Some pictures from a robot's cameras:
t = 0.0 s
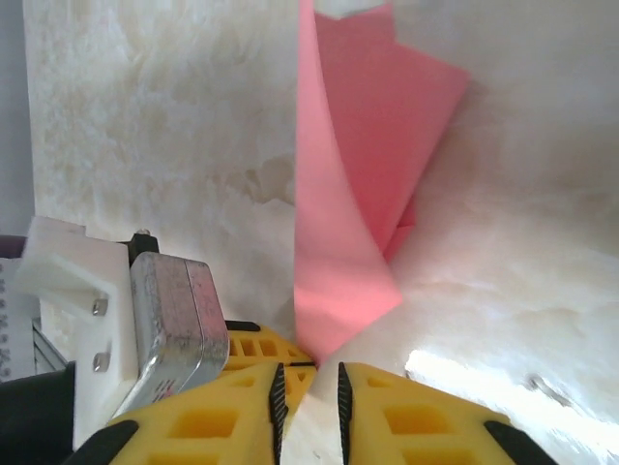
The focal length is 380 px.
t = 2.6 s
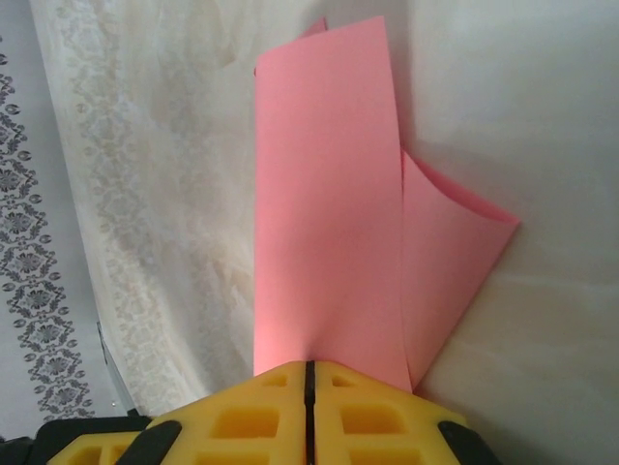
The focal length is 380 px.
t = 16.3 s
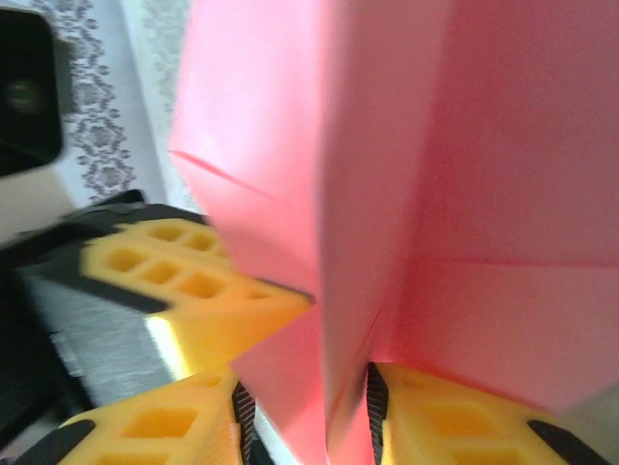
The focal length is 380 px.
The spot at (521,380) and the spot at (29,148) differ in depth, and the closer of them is the spot at (521,380).
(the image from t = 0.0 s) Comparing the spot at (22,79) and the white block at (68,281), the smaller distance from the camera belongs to the white block at (68,281).
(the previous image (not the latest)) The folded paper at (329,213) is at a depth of 8.3 centimeters.
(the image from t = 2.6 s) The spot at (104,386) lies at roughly 65.4 centimeters from the camera.
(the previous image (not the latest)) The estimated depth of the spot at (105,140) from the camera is 26.6 centimeters.
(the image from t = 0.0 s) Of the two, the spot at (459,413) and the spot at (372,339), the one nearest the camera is the spot at (459,413).
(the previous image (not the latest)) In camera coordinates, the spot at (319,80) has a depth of 7.9 centimeters.
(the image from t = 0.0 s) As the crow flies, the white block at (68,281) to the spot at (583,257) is 16.6 centimeters.
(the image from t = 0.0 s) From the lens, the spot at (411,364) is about 17.2 centimeters away.
